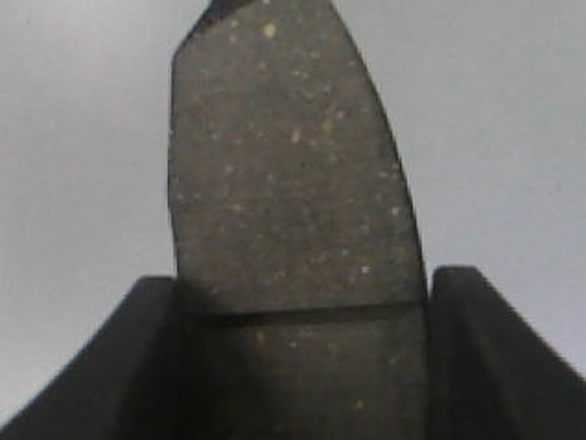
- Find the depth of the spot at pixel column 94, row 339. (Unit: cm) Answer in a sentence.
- It's 10.2 centimetres away.
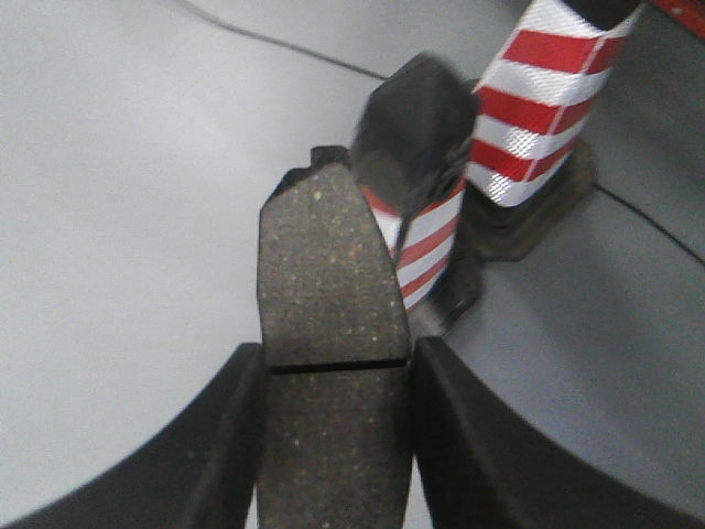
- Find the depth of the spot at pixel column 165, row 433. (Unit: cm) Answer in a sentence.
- It's 9.5 centimetres away.
